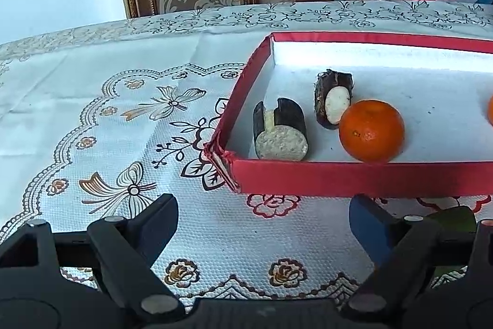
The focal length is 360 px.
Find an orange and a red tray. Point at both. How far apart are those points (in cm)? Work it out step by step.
Orange: at (371, 129), depth ≈ 20.9 cm
Red tray: at (418, 57), depth ≈ 33.0 cm
Gap in the image plane ≈ 11.2 cm
Depth gap = 33.0 − 20.9 = 12.1 cm
Straight-line distance = √(gap in the image plane² + depth gap²) = √(11.2² + 12.1²) = 16.5 cm
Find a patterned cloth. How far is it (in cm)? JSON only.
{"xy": [72, 127], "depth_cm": 28.5}
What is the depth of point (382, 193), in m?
0.192
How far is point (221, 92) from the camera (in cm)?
32.3
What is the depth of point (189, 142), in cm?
25.7
